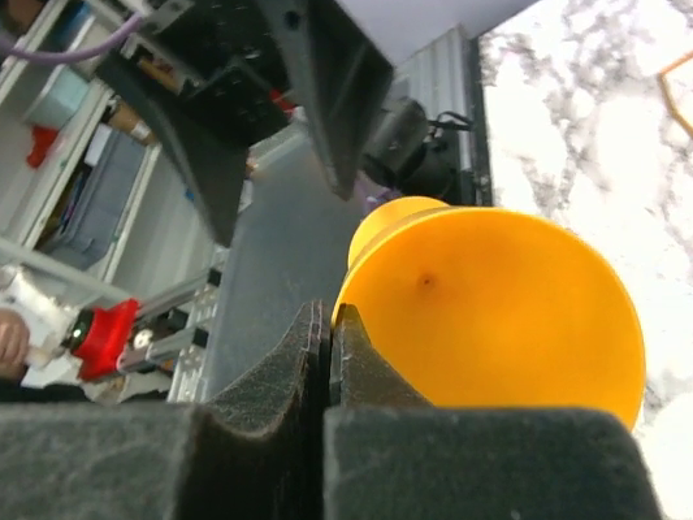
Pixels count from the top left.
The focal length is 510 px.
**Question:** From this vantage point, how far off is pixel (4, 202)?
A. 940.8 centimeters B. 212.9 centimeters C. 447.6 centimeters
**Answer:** B

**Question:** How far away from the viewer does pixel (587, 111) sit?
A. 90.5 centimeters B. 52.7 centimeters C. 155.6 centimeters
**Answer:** B

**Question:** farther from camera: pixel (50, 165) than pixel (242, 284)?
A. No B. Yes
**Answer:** B

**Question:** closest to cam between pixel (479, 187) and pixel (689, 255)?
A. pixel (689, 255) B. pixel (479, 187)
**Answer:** A

